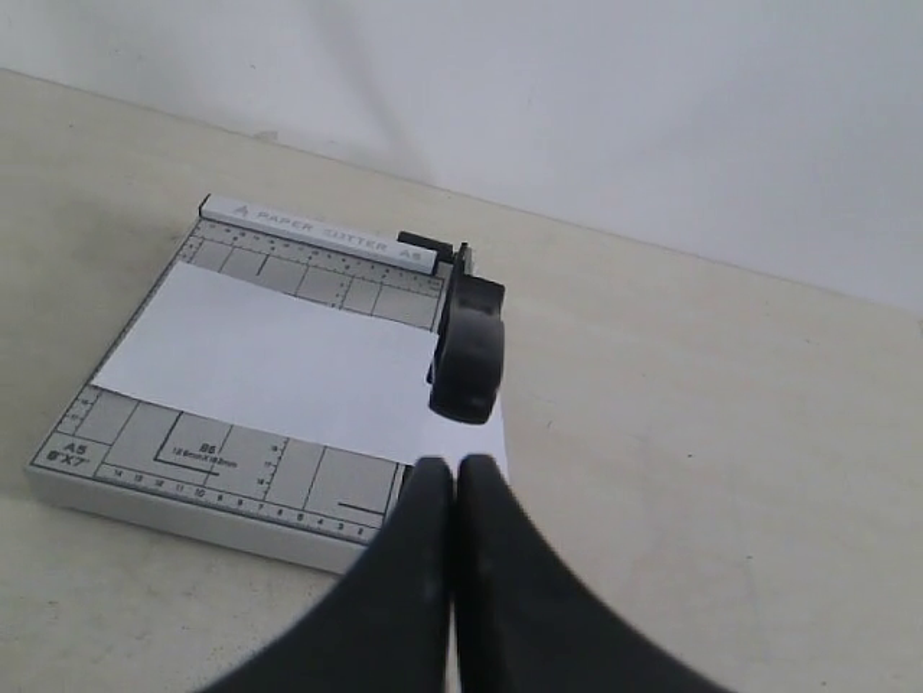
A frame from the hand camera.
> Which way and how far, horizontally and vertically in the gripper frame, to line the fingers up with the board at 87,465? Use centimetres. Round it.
18 cm to the left; 12 cm down
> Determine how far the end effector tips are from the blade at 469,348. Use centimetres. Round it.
9 cm
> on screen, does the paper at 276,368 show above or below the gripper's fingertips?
above
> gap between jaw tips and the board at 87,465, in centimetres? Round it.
29 cm
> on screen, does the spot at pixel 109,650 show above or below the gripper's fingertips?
below
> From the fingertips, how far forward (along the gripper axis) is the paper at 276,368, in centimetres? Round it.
27 cm
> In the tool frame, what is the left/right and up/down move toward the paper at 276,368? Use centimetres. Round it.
10 cm to the left; 10 cm down
